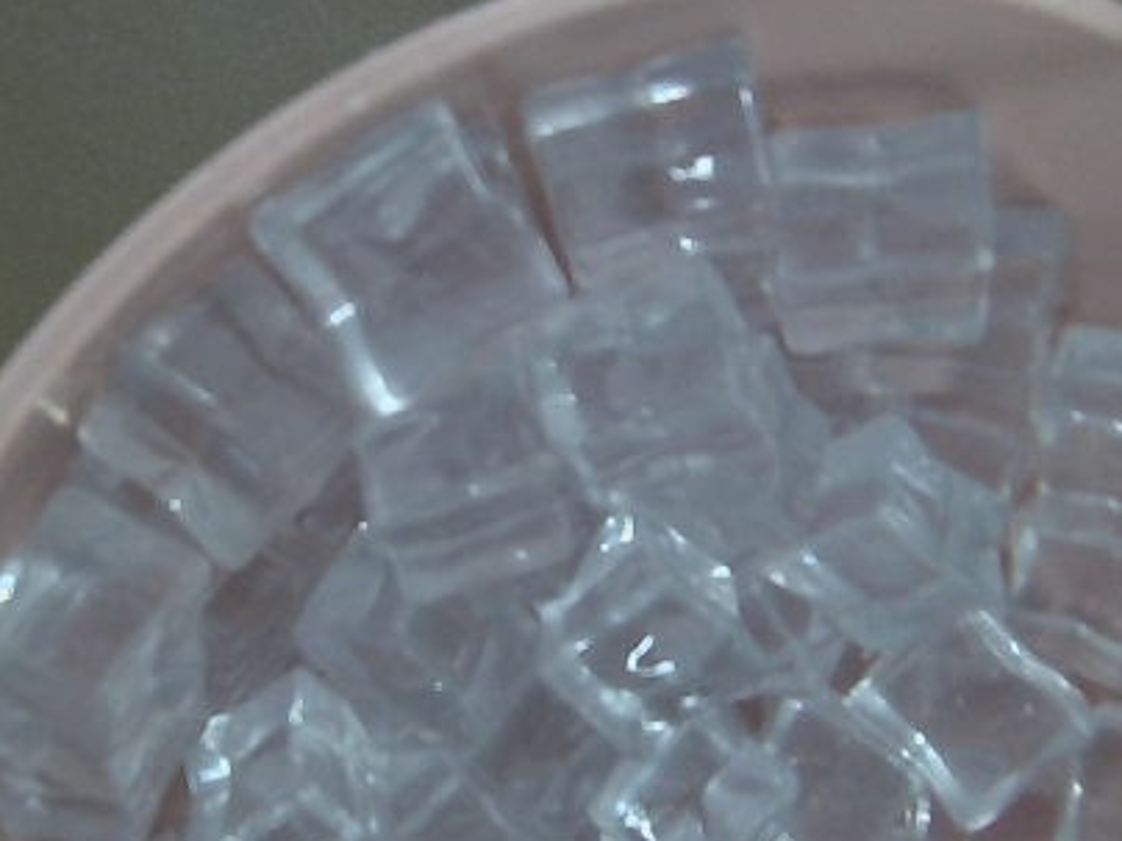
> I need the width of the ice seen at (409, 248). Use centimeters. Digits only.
3.3
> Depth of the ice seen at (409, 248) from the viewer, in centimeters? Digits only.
17.5
